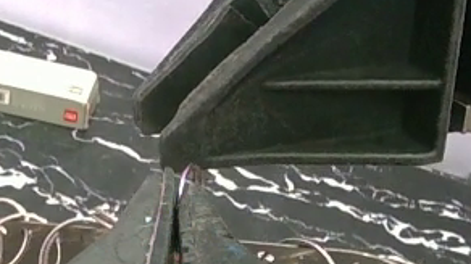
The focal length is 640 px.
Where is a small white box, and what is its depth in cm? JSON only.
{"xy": [10, 82], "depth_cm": 57.8}
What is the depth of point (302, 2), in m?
0.17
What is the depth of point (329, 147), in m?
0.18
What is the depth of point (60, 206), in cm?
50.8
